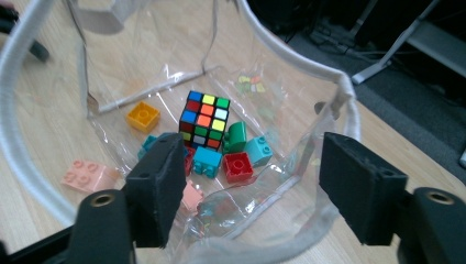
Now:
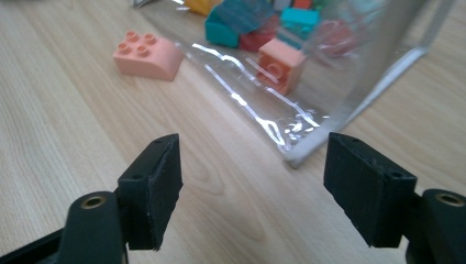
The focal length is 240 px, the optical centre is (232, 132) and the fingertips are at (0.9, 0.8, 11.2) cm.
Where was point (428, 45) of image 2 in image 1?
[300, 175]
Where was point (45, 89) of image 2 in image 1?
out of view
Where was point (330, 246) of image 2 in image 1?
out of view
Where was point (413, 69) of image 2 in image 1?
[287, 193]
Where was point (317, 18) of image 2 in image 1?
[219, 160]
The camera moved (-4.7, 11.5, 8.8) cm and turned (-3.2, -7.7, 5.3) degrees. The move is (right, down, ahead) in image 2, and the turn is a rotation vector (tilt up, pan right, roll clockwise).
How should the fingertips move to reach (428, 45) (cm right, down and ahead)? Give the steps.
In image 1: (300, 175)
Lens distortion: small
With the camera's turn undone = (300, 175) rotated by (3.2, 7.7, -5.3) degrees = (339, 155)
Disparity in y = 155 − 45 = 110 px
Pixels from centre = 155 − 132 = 23 px
Depth = (focal length × move down − pixels from centre × move ahead) / disparity = (240 × 11.5 − 23 × 8.8) / 110 = (2760 − 202.4) / 110 = 2557.6 / 110 = 23.3 cm
Right of the camera ≈ 19.3 cm
Down from the camera ≈ -8.6 cm
Offset = (right, down, depth) − fingertips = (19.3, -8.6, 23.3) − (0.9, 0.8, 11.2) = (18.4, -9.4, 12.1) cm
Would the fingertips close on that exact spot? no
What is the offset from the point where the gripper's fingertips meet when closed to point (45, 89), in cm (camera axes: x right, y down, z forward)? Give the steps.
In image 1: out of view, so can't triangulate
Depth ≈ 19.4 cm
Right of the camera ≈ -15.3 cm
Down from the camera ≈ -3.5 cm
Offset = (right, down, depth) − fingertips = (-15.3, -3.5, 19.4) − (0.9, 0.8, 11.2) = (-16.2, -4.3, 8.2) cm
Would the fingertips close on that exact spot? no
